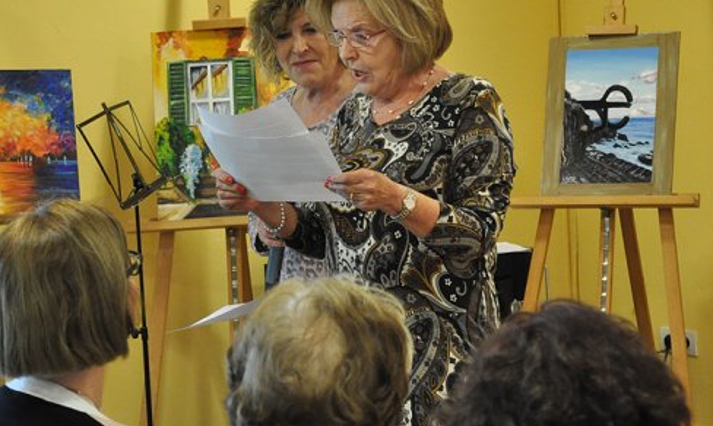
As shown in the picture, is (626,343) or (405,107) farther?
(405,107)

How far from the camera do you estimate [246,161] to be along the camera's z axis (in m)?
2.12

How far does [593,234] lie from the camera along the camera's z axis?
466 centimetres

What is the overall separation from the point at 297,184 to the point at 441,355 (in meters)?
0.40

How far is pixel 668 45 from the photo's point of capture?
3511 millimetres

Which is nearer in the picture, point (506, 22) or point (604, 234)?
point (604, 234)

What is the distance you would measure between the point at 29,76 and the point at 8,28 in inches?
15.8

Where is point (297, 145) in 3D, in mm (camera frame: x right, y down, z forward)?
(-99, -115, 2011)

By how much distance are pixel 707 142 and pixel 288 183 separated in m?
2.45

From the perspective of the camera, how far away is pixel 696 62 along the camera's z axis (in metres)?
4.15

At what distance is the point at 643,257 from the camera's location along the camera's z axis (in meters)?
4.39

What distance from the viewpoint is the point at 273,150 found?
2.05 metres

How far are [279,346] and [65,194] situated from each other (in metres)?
2.00

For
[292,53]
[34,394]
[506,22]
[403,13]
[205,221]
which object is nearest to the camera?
[34,394]

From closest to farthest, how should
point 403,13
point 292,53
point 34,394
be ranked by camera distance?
point 34,394 < point 403,13 < point 292,53

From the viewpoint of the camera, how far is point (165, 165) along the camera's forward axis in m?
3.55

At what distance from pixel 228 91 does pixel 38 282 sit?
1.89 metres

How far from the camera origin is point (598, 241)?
15.2 ft

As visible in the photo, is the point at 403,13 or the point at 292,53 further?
the point at 292,53

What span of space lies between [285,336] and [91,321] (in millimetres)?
424

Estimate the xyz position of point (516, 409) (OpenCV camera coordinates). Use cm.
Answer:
(16, 19, 117)

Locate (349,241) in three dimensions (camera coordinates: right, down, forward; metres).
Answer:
(-0.01, 0.05, 2.25)

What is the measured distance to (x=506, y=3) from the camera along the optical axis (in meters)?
4.60
